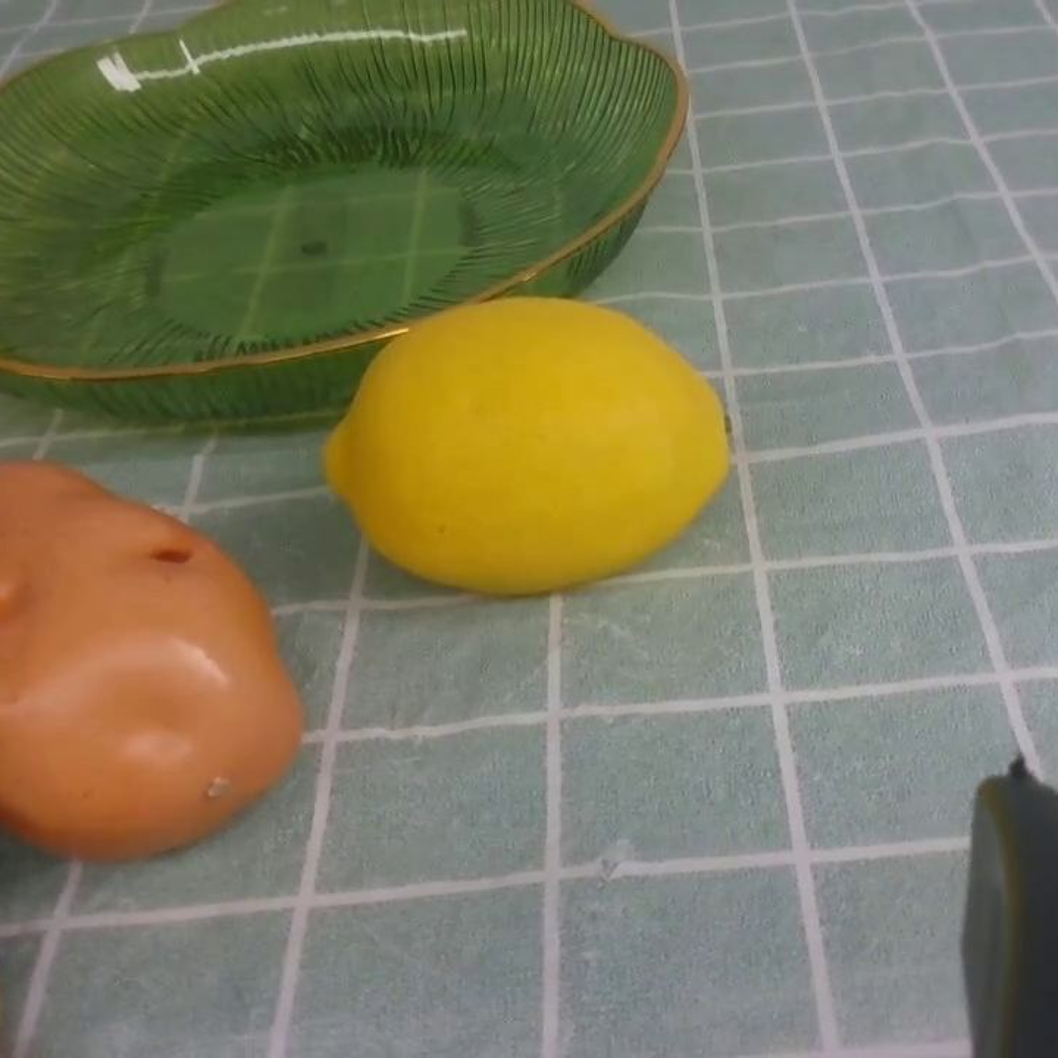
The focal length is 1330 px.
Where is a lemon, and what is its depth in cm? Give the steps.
Pixel: (529, 440)
Edges: (333, 488), (720, 402)
Span in pixels = √((720 - 333)² + (488 - 402)²) = 396 px
True span ≈ 9.0 cm
Depth = focal length · true span / span in pixels = 1330 · 9.0 / 396 = 30.2 cm
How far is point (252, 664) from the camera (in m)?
0.252
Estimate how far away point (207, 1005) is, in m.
0.243
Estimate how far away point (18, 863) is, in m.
0.271
